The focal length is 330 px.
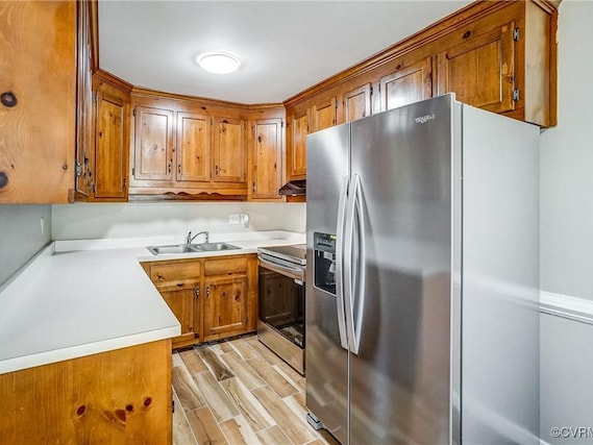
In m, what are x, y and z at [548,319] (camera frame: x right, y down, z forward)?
(1.29, 0.50, 1.75)

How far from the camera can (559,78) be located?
169 cm

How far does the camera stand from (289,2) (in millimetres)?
1631

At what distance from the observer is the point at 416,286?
1343 millimetres

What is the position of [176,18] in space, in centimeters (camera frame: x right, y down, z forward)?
(-64, -109, 174)

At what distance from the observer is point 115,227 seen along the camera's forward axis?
3023 millimetres

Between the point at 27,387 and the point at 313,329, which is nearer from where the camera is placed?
the point at 27,387

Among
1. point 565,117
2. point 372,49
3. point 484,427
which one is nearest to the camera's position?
point 484,427

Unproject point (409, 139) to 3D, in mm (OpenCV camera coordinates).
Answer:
(453, -338, 1357)

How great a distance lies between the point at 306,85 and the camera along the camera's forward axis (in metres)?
2.79

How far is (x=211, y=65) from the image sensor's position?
2245 mm

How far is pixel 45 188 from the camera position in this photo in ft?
2.77

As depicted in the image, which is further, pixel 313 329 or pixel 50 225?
pixel 50 225

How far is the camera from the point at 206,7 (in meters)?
1.66

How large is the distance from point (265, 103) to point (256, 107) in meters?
0.10

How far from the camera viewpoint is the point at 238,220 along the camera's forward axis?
3707 millimetres

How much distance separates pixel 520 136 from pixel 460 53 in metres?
0.57

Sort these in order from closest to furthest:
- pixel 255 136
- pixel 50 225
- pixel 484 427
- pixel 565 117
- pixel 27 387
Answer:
pixel 27 387 → pixel 484 427 → pixel 565 117 → pixel 50 225 → pixel 255 136

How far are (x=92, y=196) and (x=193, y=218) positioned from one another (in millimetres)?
1153

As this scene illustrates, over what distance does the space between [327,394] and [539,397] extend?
1.08 metres

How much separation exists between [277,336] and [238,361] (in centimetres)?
38

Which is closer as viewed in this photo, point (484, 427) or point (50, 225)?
point (484, 427)

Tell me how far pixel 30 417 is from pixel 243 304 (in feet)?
7.49
